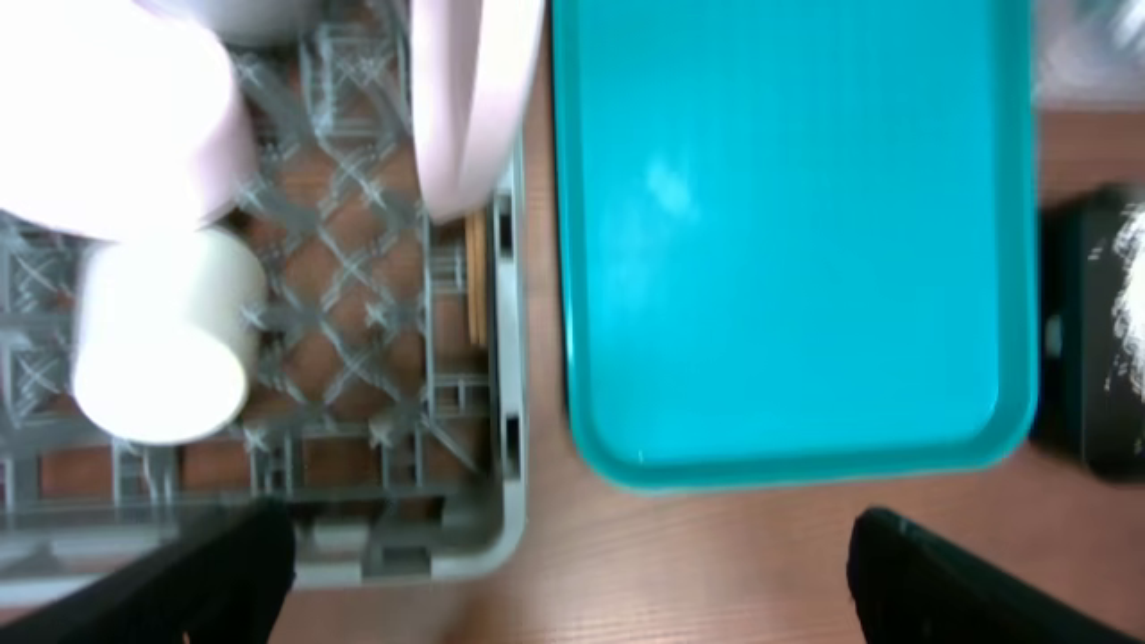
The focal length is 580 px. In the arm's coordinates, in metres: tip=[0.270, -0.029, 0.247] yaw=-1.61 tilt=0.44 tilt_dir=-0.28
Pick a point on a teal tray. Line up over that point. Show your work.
Teal tray: pixel (671, 179)
Spot straight below the gripper: (530, 390)
Offset right in the image ≈ 0.090 m
Offset up in the image ≈ 0.115 m
Image right, in the arm's axes = (cos(yaw), sin(yaw)) = (cos(-1.61), sin(-1.61)) = (-0.039, -0.999)
Image up, in the arm's axes = (-sin(yaw), cos(yaw)) = (0.999, -0.039)
Move = offset right · image right + offset up · image up = 0.090 · (-0.039, -0.999) + 0.115 · (0.999, -0.039) = (0.111, -0.094) m
Goal = tip + move = (0.270, -0.029) + (0.111, -0.094) = (0.381, -0.123) m
Length of the move = √(0.111² + (-0.094)²) = 0.145 m
Lined up to begin with (within 0.02 m)? 0.145 ≥ 0.02, so no
